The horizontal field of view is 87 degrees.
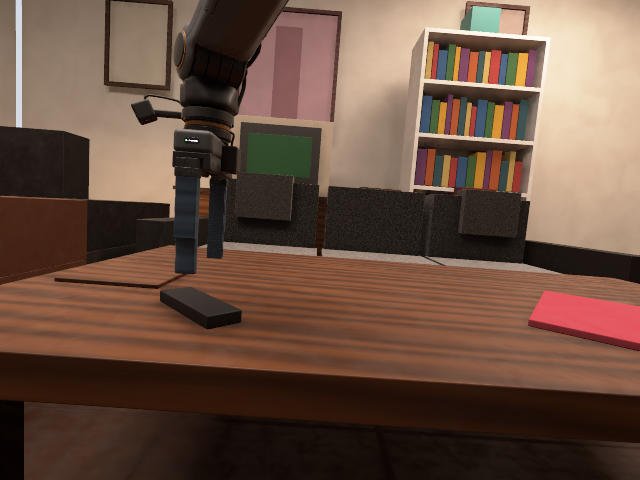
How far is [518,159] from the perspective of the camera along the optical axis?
2.800 meters

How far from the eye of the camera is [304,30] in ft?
10.031

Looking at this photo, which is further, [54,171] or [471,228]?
[471,228]

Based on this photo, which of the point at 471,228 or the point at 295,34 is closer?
the point at 471,228

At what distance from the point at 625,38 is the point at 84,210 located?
450.2 cm

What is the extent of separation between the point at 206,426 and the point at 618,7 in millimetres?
4592

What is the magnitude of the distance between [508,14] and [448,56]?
3.430 feet

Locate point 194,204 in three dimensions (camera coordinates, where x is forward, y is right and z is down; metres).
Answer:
(0.405, -0.150, -0.042)

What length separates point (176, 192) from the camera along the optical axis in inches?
15.86

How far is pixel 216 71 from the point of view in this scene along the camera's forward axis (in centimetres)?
44.5

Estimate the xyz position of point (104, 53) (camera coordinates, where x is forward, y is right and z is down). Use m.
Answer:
(3.049, -1.937, -1.676)

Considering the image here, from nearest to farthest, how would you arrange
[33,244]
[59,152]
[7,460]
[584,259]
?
[7,460] < [33,244] < [59,152] < [584,259]

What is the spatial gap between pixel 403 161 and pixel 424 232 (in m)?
0.847

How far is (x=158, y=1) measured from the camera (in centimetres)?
301.3

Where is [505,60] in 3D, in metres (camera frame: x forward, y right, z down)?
(2.609, 1.427, -1.381)

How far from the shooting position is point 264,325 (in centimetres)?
45.0

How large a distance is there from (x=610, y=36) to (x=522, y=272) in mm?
3448

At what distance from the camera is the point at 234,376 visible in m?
0.329

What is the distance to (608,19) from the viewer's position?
10.241 feet

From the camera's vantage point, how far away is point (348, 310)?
54.9cm

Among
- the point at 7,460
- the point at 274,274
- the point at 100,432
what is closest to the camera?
the point at 7,460

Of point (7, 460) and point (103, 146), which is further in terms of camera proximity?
point (103, 146)

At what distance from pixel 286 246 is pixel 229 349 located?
1.838 meters
